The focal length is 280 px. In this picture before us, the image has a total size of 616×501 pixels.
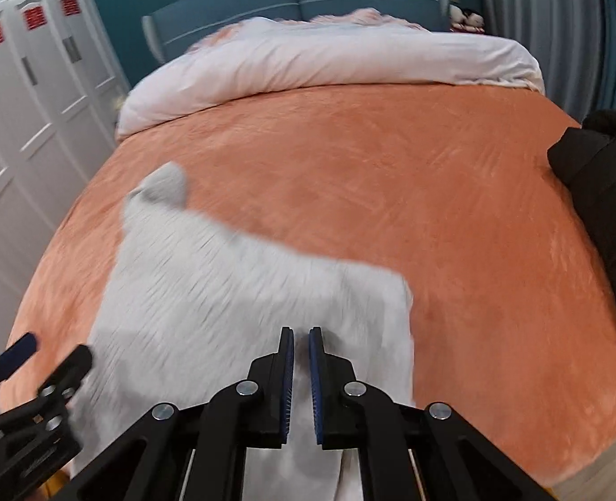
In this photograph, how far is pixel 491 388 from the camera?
0.209 m

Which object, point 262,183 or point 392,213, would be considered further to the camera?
point 262,183

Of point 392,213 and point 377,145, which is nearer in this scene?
point 392,213

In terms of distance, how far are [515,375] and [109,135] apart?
7.264 ft

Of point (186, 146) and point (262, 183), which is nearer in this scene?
point (262, 183)

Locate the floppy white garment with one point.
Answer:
(229, 286)

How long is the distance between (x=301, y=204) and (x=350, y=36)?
70.2cm

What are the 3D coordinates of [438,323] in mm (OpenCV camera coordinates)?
(144, 79, 271)

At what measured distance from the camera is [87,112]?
3.867ft

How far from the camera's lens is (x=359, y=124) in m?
0.573

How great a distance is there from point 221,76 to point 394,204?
75.5 centimetres

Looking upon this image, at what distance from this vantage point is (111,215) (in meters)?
0.540

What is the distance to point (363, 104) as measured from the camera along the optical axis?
0.647m

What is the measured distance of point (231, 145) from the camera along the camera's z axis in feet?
1.990

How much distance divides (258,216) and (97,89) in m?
1.932

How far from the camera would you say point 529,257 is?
11.55 inches

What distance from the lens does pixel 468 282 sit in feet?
0.963

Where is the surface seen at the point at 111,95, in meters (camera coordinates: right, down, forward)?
(-1.431, -1.171, 1.401)
